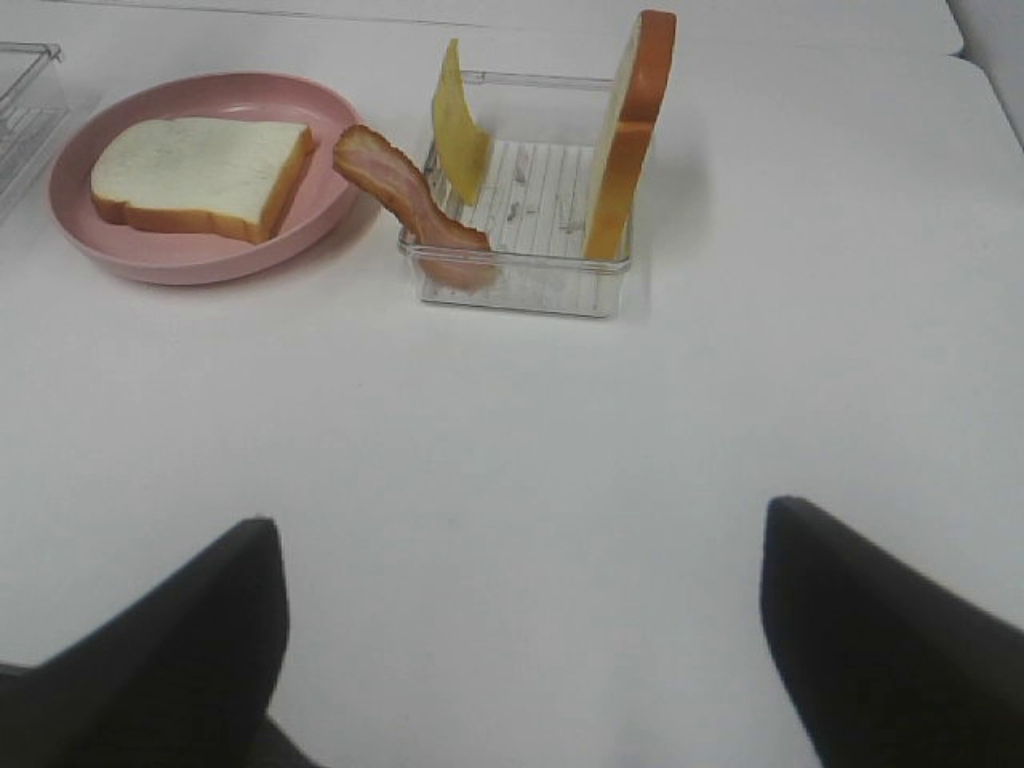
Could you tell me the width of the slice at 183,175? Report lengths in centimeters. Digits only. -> 13.4
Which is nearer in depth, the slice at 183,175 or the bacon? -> bacon
